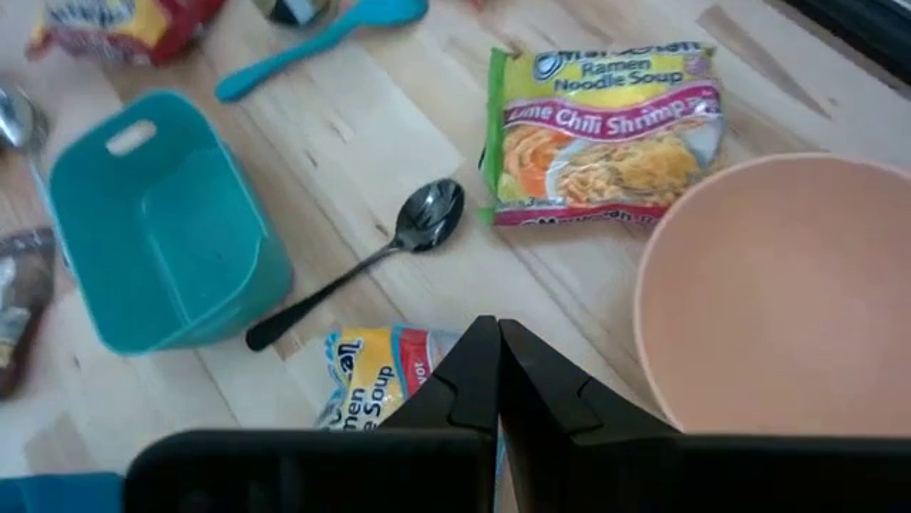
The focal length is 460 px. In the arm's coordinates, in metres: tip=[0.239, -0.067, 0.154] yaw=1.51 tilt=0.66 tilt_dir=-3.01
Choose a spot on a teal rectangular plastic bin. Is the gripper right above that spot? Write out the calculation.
Teal rectangular plastic bin: at (157, 227)
Going straight down, the gripper lands at: (517, 371)
Offset right in the picture ≈ -0.254 m
Offset up in the picture ≈ 0.102 m
Picture right, in the arm's axes = (cos(yaw), sin(yaw)) = (cos(1.51), sin(1.51)) = (0.061, 0.998)
Picture up, in the arm's axes = (-sin(yaw), cos(yaw)) = (-0.998, 0.061)
Move = offset right × picture right + offset up × picture up = -0.254 × (0.061, 0.998) + 0.102 × (-0.998, 0.061) = (-0.117, -0.247) m
Goal = tip + move = (0.239, -0.067) + (-0.117, -0.247) = (0.122, -0.314) m
Distance to move = √((-0.117)² + (-0.247)²) = 0.273 m
Lined up (within 0.02 m)? 0.273 ≥ 0.02, so no
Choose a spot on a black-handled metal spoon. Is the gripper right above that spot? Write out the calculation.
Black-handled metal spoon: at (373, 257)
Going straight down, the gripper lands at: (517, 371)
Offset right in the picture ≈ -0.090 m
Offset up in the picture ≈ 0.073 m
Picture right, in the arm's axes = (cos(yaw), sin(yaw)) = (cos(1.51), sin(1.51)) = (0.061, 0.998)
Picture up, in the arm's axes = (-sin(yaw), cos(yaw)) = (-0.998, 0.061)
Move = offset right × picture right + offset up × picture up = -0.090 × (0.061, 0.998) + 0.073 × (-0.998, 0.061) = (-0.078, -0.085) m
Goal = tip + move = (0.239, -0.067) + (-0.078, -0.085) = (0.161, -0.152) m
Distance to move = √((-0.078)² + (-0.085)²) = 0.115 m
Lined up (within 0.02 m)? 0.115 ≥ 0.02, so no
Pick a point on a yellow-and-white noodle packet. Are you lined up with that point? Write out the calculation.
Yellow-and-white noodle packet: at (373, 374)
Going straight down, the gripper lands at: (517, 371)
Offset right in the picture ≈ -0.071 m
Offset up in the picture ≈ -0.003 m
Picture right, in the arm's axes = (cos(yaw), sin(yaw)) = (cos(1.51), sin(1.51)) = (0.061, 0.998)
Picture up, in the arm's axes = (-sin(yaw), cos(yaw)) = (-0.998, 0.061)
Move = offset right × picture right + offset up × picture up = -0.071 × (0.061, 0.998) + (-0.003) × (-0.998, 0.061) = (-0.001, -0.071) m
Goal = tip + move = (0.239, -0.067) + (-0.001, -0.071) = (0.238, -0.138) m
Distance to move = √((-0.001)² + (-0.071)²) = 0.071 m
Lined up (within 0.02 m)? 0.071 ≥ 0.02, so no
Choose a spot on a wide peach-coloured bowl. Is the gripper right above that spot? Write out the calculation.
Wide peach-coloured bowl: at (783, 298)
Going straight down, the gripper lands at: (517, 371)
Offset right in the picture ≈ 0.141 m
Offset up in the picture ≈ 0.035 m
Picture right, in the arm's axes = (cos(yaw), sin(yaw)) = (cos(1.51), sin(1.51)) = (0.061, 0.998)
Picture up, in the arm's axes = (-sin(yaw), cos(yaw)) = (-0.998, 0.061)
Move = offset right × picture right + offset up × picture up = 0.141 × (0.061, 0.998) + 0.035 × (-0.998, 0.061) = (-0.026, 0.143) m
Goal = tip + move = (0.239, -0.067) + (-0.026, 0.143) = (0.213, 0.076) m
Distance to move = √((-0.026)² + 0.143²) = 0.145 m
Lined up (within 0.02 m)? 0.145 ≥ 0.02, so no
